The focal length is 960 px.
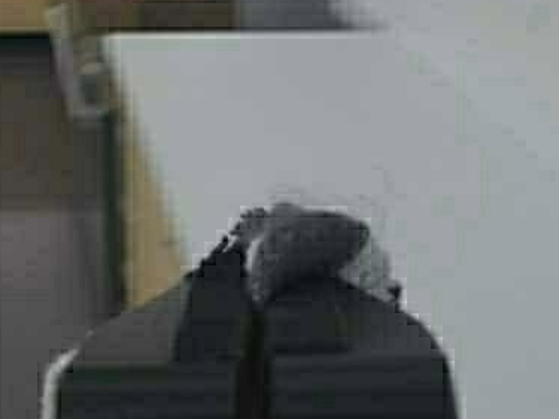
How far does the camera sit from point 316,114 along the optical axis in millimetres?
1568

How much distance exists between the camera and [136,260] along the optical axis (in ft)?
6.129

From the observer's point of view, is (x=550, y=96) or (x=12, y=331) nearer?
(x=550, y=96)

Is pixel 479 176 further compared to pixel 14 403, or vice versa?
pixel 14 403

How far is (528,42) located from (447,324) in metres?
0.513

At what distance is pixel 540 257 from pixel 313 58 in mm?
744

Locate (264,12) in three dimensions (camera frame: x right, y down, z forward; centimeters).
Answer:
(-4.2, -54.5, 265.5)

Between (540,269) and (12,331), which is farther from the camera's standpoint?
(12,331)

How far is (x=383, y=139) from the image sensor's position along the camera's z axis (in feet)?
4.911

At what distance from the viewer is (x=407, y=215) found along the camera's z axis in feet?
4.057

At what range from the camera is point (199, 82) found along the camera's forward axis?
165.8cm

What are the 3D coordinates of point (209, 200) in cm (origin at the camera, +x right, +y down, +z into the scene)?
(-9.5, -1.2, 130.1)

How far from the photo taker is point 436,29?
1.678m

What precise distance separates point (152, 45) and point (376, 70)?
0.411 meters

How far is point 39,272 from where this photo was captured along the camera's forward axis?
2527 millimetres

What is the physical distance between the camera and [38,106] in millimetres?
3434

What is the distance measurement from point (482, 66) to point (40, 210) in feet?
5.409

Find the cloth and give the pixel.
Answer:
[300, 248]
